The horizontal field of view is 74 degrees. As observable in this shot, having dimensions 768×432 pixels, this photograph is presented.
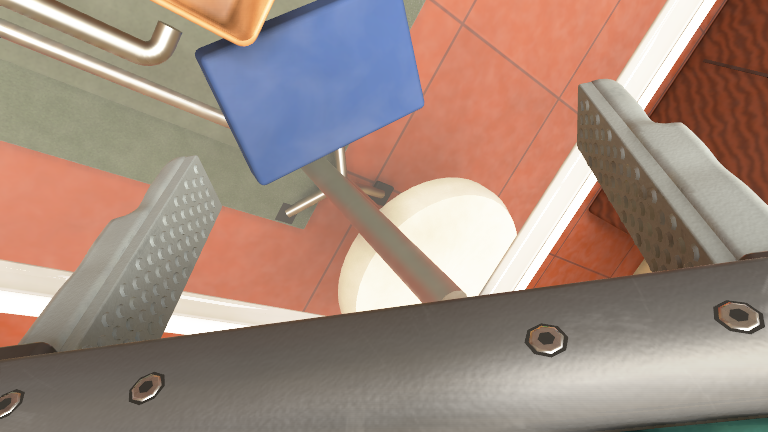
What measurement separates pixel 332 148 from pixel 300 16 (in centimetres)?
8.6

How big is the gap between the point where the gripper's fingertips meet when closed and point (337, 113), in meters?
0.188

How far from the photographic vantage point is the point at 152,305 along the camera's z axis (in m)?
0.119

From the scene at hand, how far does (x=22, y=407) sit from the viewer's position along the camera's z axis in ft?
0.221

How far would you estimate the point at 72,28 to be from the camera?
8.99 inches

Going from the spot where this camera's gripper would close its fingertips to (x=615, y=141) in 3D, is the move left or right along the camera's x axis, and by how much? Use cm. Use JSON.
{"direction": "right", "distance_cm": 5.2}

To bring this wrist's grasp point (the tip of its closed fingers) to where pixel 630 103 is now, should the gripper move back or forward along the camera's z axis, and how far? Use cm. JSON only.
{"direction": "back", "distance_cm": 2.9}

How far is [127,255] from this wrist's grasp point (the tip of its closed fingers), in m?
0.075

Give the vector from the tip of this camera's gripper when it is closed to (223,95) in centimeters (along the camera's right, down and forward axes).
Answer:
(-9.2, -4.9, 14.0)

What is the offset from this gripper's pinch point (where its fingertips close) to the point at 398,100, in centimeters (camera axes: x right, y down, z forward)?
(1.0, -6.0, 19.7)

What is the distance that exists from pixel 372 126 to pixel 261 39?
95 mm

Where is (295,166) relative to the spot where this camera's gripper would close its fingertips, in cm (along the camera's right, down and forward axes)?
(-5.9, -1.3, 18.3)

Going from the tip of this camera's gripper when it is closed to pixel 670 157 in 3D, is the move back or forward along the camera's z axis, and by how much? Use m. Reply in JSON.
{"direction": "back", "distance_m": 0.050}

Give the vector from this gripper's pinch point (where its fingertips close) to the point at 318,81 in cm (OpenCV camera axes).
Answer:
(-4.1, -6.4, 16.3)

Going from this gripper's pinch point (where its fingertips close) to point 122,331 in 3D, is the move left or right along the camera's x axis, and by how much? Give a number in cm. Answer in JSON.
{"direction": "left", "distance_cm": 5.5}

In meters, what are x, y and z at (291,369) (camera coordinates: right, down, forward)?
(-0.011, 0.019, 0.063)

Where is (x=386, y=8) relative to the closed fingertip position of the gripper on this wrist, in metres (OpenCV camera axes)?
(0.001, -0.109, 0.162)

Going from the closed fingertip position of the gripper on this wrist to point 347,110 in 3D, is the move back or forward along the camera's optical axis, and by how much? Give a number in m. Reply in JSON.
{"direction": "forward", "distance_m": 0.182}

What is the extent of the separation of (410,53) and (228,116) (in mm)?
125

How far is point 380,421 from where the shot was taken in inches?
2.16
